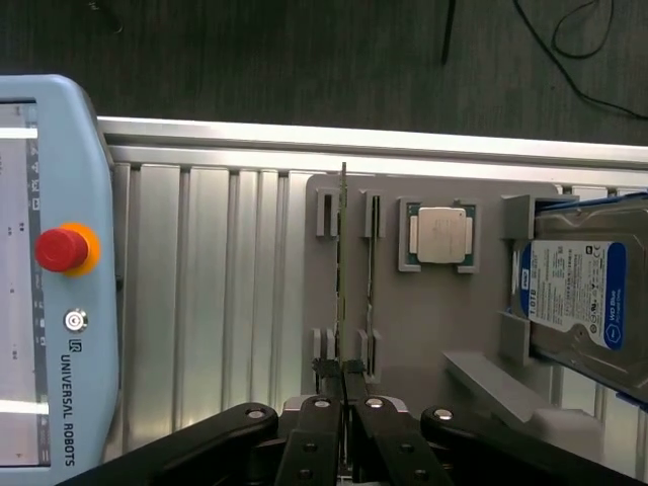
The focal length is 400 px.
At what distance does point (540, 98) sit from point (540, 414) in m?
1.28

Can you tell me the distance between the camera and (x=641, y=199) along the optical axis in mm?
202

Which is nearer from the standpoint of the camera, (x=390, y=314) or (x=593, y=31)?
(x=390, y=314)

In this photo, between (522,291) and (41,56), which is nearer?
(522,291)

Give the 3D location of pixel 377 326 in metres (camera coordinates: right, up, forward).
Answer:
(0.043, -0.063, 0.321)

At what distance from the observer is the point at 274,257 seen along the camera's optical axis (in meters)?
0.33

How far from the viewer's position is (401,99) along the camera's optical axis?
1.19 meters

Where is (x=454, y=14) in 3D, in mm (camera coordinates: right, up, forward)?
(365, 650, 1101)

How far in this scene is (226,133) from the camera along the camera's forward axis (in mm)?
322

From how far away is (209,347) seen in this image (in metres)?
0.32

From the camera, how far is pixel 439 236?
30.9cm

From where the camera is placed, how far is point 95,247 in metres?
0.27

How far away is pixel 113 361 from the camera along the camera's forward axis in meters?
0.28

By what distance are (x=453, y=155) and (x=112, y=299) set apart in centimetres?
28.9

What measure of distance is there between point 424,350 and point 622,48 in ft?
4.72

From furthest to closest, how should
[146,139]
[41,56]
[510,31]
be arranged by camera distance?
[510,31] → [41,56] → [146,139]

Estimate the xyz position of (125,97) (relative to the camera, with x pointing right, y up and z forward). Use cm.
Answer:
(-57.3, 43.4, 114.3)

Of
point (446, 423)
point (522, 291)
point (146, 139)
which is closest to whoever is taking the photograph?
point (446, 423)

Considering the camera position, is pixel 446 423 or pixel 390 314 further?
pixel 390 314

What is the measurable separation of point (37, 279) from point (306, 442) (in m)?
0.28

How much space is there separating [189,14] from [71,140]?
3.580 feet

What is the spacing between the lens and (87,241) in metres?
0.27

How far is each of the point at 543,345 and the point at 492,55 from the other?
47.08 inches
